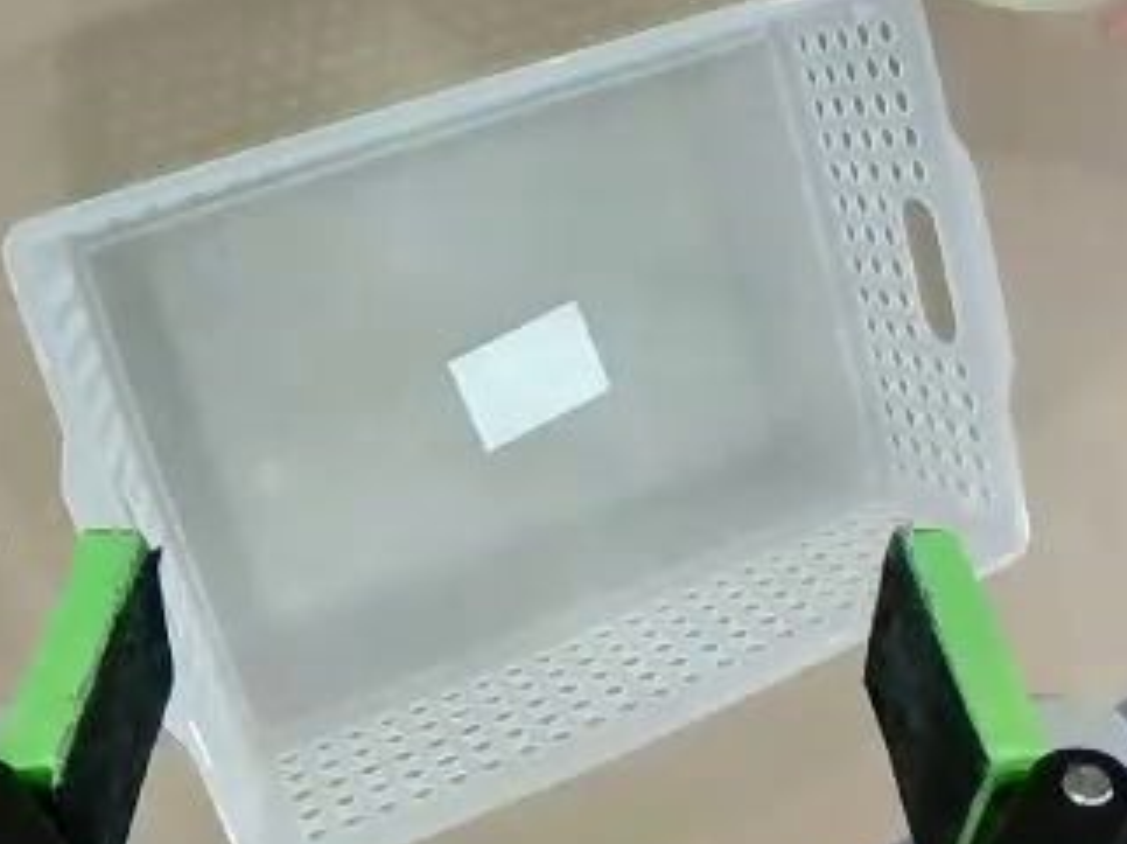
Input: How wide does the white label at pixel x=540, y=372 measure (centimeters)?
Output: 3.4 centimeters or so.
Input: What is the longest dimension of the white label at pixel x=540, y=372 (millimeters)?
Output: Best guess, 50 millimeters.
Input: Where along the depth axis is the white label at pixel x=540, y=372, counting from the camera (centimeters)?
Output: Roughly 43.9 centimeters.
